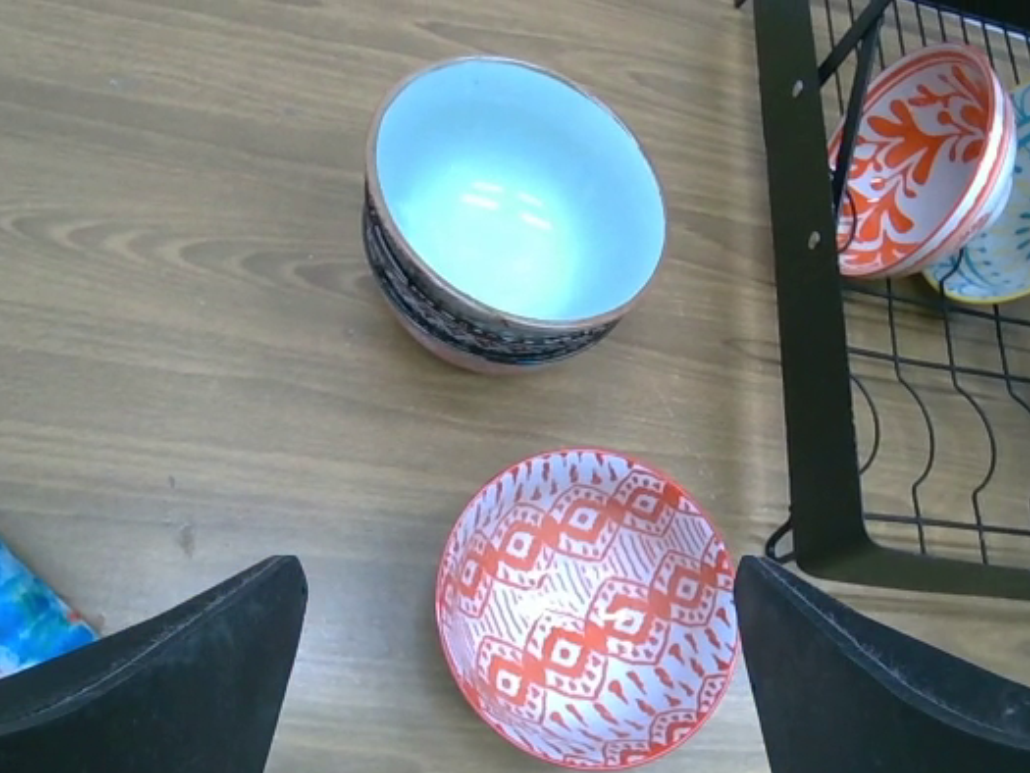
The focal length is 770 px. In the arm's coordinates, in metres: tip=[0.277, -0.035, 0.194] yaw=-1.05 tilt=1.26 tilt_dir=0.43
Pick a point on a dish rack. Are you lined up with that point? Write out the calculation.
Dish rack: at (983, 450)
Going straight down, the gripper lands at: (420, 679)
Error right in the picture ≈ 0.303 m
Error up in the picture ≈ 0.132 m
Picture right, in the arm's axes = (cos(yaw), sin(yaw)) = (cos(-1.05), sin(-1.05)) = (0.498, -0.867)
Picture up, in the arm's axes = (-sin(yaw), cos(yaw)) = (0.867, 0.498)
Move = error right * picture right + error up * picture up = 0.303 * (0.498, -0.867) + 0.132 * (0.867, 0.498) = (0.265, -0.197) m
Goal = tip + move = (0.277, -0.035) + (0.265, -0.197) = (0.542, -0.232) m
Distance to move = sqrt(0.265^2 + (-0.197)^2) = 0.330 m
Lined up (within 0.02 m)? 0.330 >= 0.02, so no
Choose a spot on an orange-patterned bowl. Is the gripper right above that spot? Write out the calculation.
Orange-patterned bowl: at (587, 617)
Going straight down, the gripper lands at: (420, 679)
Error right in the picture ≈ 0.067 m
Error up in the picture ≈ 0.027 m
Picture right, in the arm's axes = (cos(yaw), sin(yaw)) = (cos(-1.05), sin(-1.05)) = (0.498, -0.867)
Picture up, in the arm's axes = (-sin(yaw), cos(yaw)) = (0.867, 0.498)
Move = error right * picture right + error up * picture up = 0.067 * (0.498, -0.867) + 0.027 * (0.867, 0.498) = (0.057, -0.045) m
Goal = tip + move = (0.277, -0.035) + (0.057, -0.045) = (0.334, -0.080) m
Distance to move = sqrt(0.057^2 + (-0.045)^2) = 0.073 m
Lined up (within 0.02 m)? 0.073 >= 0.02, so no
